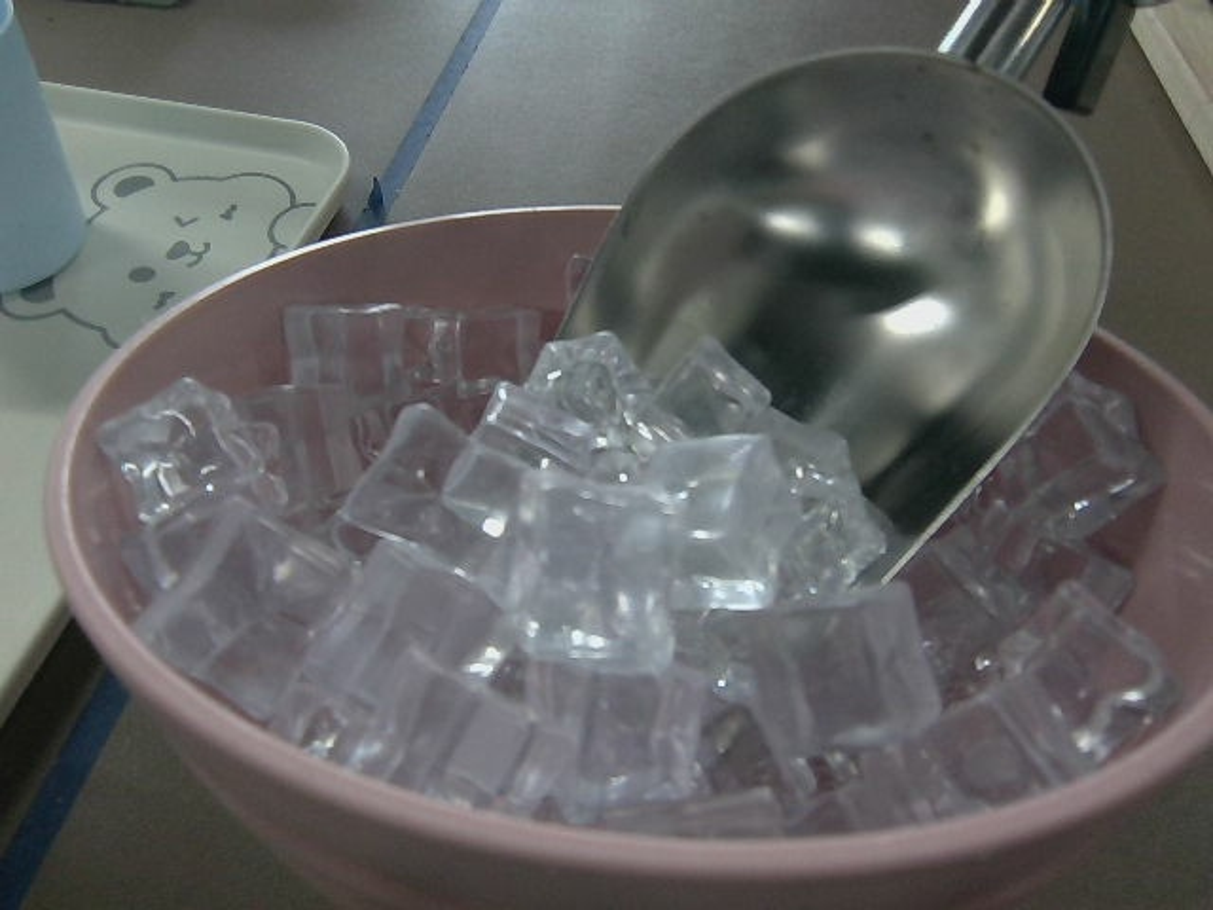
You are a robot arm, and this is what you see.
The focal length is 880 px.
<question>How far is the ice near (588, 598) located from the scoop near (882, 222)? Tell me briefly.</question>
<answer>Looks like 10.3 centimetres.</answer>
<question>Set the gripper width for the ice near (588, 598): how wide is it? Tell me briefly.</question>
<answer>Close to 2.3 centimetres.</answer>
